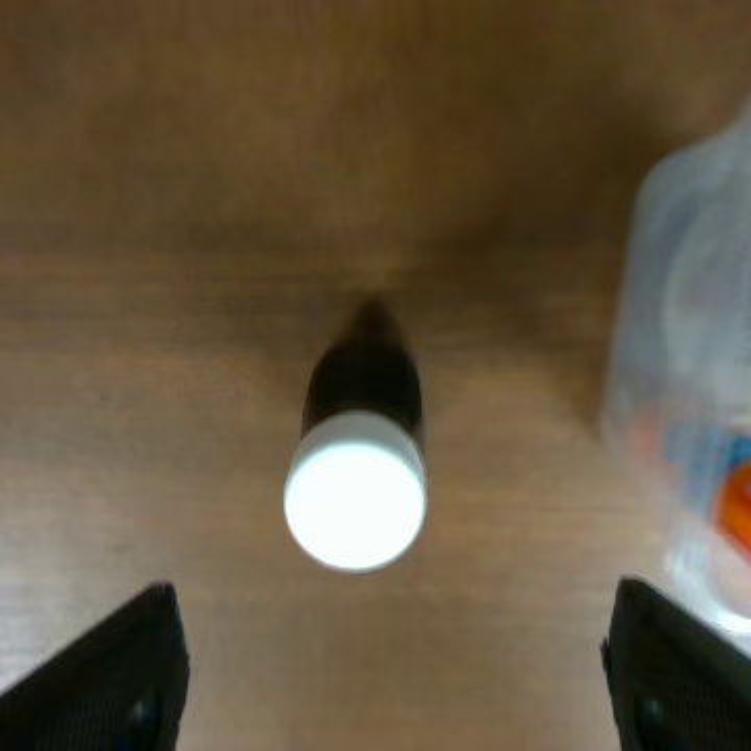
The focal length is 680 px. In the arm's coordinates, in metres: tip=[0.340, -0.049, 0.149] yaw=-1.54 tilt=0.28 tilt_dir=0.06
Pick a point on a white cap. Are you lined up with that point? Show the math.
White cap: at (355, 503)
Where the gripper would land: (401, 500)
Gap right in the picture ≈ -0.010 m
Gap up in the picture ≈ -0.002 m
Picture right, in the arm's axes = (cos(yaw), sin(yaw)) = (cos(-1.54), sin(-1.54)) = (0.031, -1.000)
Picture up, in the arm's axes = (-sin(yaw), cos(yaw)) = (1.000, 0.031)
Move = gap right × picture right + gap up × picture up = -0.010 × (0.031, -1.000) + (-0.002) × (1.000, 0.031) = (-0.002, 0.010) m
Goal = tip + move = (0.340, -0.049) + (-0.002, 0.010) = (0.338, -0.039) m
Distance to move = √((-0.002)² + 0.010²) = 0.010 m
Lined up (within 0.02 m)? 0.010 < 0.02, so yes
